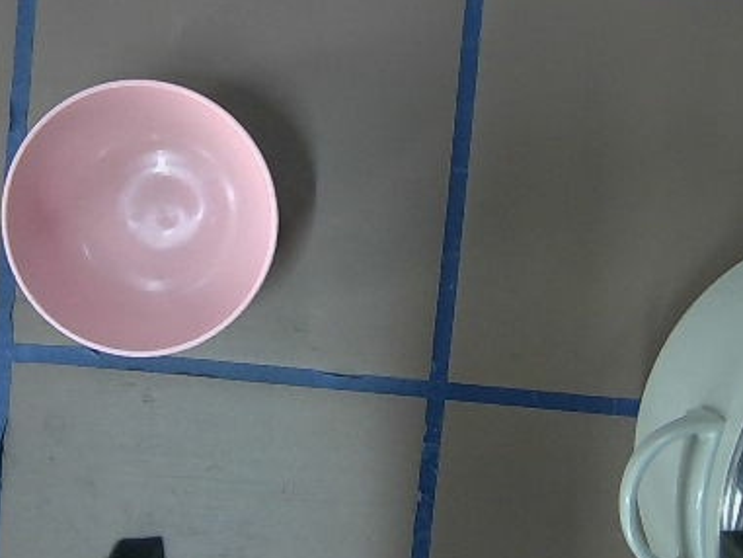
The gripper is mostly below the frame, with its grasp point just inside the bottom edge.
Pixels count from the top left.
[INFO] the pink bowl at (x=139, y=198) separation from fingertips: 35.6 centimeters.
